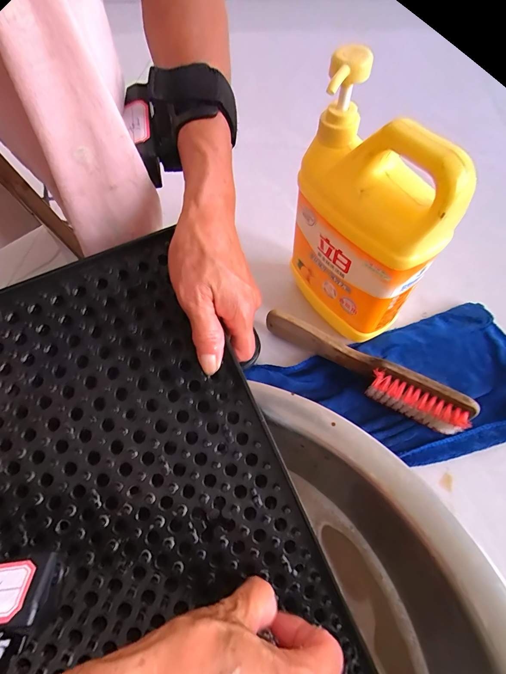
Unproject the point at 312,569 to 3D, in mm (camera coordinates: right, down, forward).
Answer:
(41, 160, 214)

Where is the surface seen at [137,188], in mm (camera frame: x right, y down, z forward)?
(-85, -109, 227)

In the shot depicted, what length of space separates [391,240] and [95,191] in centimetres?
21.8

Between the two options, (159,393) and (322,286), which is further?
(322,286)

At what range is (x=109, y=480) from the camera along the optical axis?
0.21 m

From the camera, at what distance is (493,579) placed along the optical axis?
17.8cm

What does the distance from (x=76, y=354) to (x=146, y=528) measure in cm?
12.9

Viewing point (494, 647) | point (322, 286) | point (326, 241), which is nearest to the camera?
point (494, 647)

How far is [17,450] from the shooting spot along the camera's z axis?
20.7 centimetres

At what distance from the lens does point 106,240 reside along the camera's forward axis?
256 mm

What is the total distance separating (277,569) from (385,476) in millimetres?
98

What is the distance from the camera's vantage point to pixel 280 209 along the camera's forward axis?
1.746 feet

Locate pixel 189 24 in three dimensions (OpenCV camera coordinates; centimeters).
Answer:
(-4.2, -20.5, 20.4)

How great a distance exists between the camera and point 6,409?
21.1 centimetres

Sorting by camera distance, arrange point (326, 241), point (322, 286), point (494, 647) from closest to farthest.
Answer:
point (494, 647)
point (326, 241)
point (322, 286)

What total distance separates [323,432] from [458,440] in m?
0.19

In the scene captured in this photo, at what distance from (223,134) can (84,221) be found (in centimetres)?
12.2

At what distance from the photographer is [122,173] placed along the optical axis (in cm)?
21.3

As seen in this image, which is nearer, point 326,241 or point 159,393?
point 159,393

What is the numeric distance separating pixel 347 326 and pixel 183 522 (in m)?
0.26

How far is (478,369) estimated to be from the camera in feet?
1.17

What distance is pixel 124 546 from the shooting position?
206 millimetres
